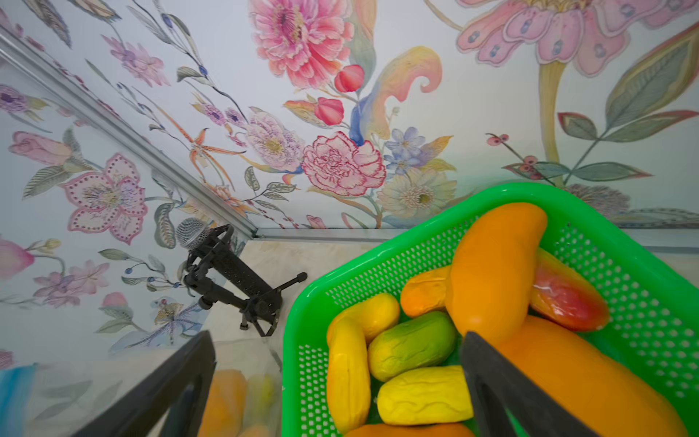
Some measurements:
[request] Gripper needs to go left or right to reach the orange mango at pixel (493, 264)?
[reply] right
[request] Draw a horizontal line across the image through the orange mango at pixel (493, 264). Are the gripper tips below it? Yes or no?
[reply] yes
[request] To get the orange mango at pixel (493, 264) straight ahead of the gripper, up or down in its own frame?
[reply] down
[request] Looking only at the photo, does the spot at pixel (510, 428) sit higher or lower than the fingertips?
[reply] lower
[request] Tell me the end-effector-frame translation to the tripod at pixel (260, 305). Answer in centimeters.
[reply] left: 14.0 cm; down: 23.3 cm; forward: 23.9 cm
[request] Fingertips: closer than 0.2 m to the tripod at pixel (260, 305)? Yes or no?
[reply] no
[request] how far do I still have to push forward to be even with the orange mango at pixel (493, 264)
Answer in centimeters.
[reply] 12.9 cm
